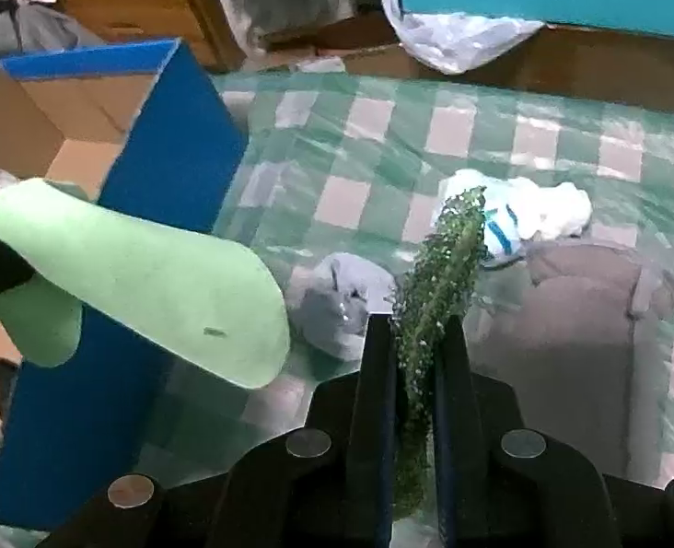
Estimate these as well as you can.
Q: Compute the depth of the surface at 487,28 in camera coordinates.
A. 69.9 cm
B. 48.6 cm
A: B
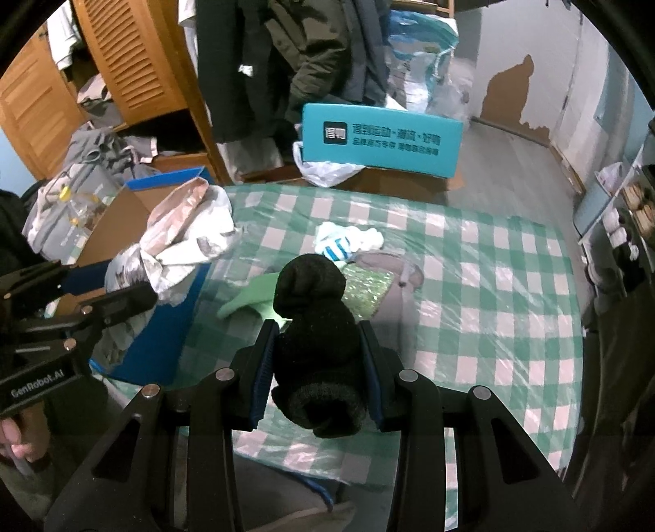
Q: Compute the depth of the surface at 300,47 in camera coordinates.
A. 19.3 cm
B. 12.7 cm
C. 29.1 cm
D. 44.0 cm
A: D
